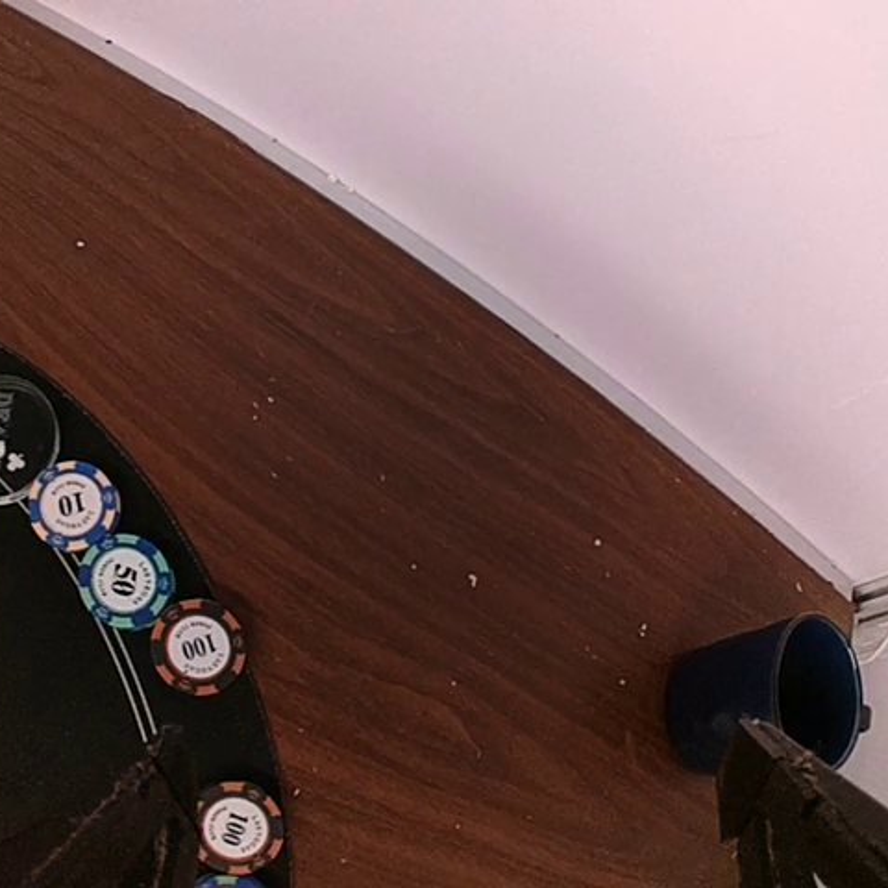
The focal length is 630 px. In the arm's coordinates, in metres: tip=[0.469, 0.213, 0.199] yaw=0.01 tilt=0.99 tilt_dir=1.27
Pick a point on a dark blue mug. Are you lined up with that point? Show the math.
Dark blue mug: pixel (805, 666)
Spot straight below the gripper: (284, 759)
Offset right in the image: about 0.280 m
Offset up in the image: about 0.036 m
Image right, in the arm's axes = (cos(yaw), sin(yaw)) = (cos(0.01), sin(0.01)) = (1.000, 0.010)
Image up, in the arm's axes = (-sin(yaw), cos(yaw)) = (-0.010, 1.000)
Move = offset right * image right + offset up * image up = 0.280 * (1.000, 0.010) + 0.036 * (-0.010, 1.000) = (0.280, 0.039) m
New position = tip + move = (0.469, 0.213) + (0.280, 0.039) = (0.749, 0.252) m
Length of the move = sqrt(0.280^2 + 0.039^2) = 0.283 m
Lined up (within 0.02 m)? 0.283 >= 0.02, so no
